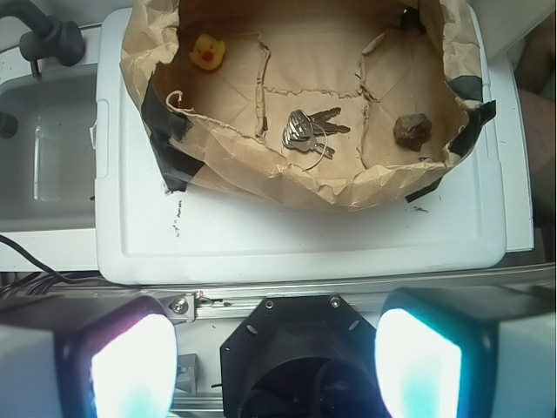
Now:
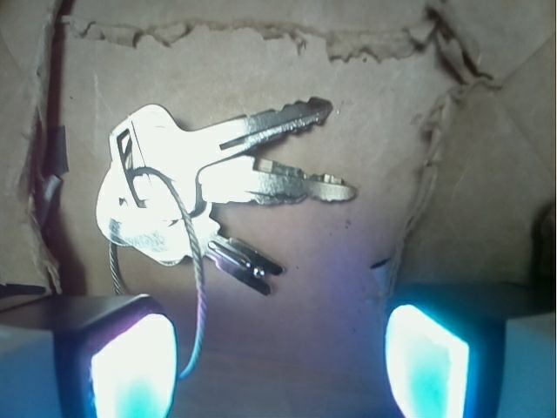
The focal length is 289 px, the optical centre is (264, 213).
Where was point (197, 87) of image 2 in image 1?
[306, 106]
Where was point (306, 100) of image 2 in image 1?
[335, 107]
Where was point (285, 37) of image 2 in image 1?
[328, 93]
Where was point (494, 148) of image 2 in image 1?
[380, 115]
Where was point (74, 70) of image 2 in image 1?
[268, 101]
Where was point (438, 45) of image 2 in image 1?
[364, 93]
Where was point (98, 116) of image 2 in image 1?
[277, 113]
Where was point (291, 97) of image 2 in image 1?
[331, 107]
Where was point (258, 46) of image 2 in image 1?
[321, 95]
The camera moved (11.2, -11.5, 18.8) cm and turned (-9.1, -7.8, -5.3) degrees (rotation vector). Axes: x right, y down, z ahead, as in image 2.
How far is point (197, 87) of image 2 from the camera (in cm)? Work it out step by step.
Same point in image 1: (306, 106)
Lens distortion: small
Corrected for the turn = (306, 106) rotated by (9.1, 7.8, 5.3) degrees = (365, 52)
Shift in x = 365 - 197 = 168 px
Pixels from centre = 365 - 264 = 101 px
Depth = (focal length × move right - pixels from centre × move ahead) / shift = (289 × 11.2 - 101 × 18.8) / 168 = (3236.8 - 1898.8) / 168 = 1338 / 168 = 8.0 cm
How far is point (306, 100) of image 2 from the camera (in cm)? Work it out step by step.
Same point in image 1: (335, 107)
Lens distortion: small
Corrected for the turn = (335, 107) rotated by (9.1, 7.8, 5.3) degrees = (399, 54)
Shift in x = 399 - 306 = 93 px
Pixels from centre = 399 - 264 = 135 px
Depth = (focal length × move right - pixels from centre × move ahead) / shift = (289 × 11.2 - 135 × 18.8) / 93 = (3236.8 - 2538) / 93 = 698.8 / 93 = 7.5 cm
